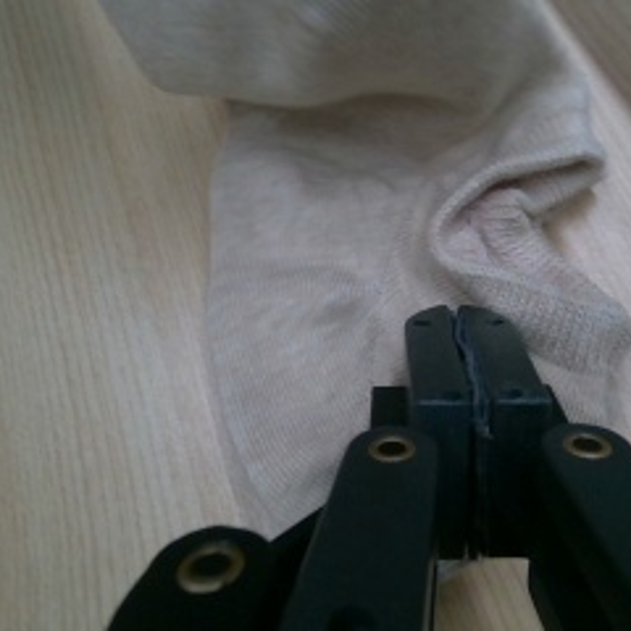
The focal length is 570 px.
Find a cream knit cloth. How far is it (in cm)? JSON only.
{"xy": [411, 145], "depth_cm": 12.3}
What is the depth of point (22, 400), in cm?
12.0
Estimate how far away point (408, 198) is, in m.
0.119
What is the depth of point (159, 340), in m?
0.123
